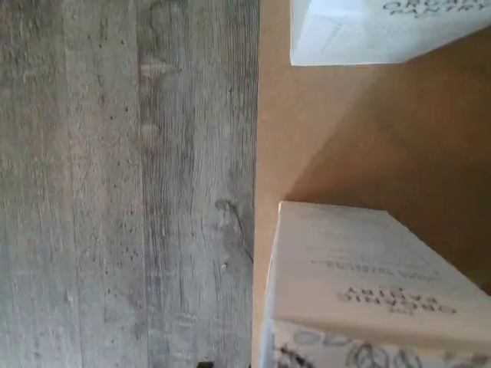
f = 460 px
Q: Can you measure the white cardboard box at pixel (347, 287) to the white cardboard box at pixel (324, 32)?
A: 8.5 cm
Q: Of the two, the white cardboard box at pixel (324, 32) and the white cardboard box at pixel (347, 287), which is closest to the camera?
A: the white cardboard box at pixel (347, 287)
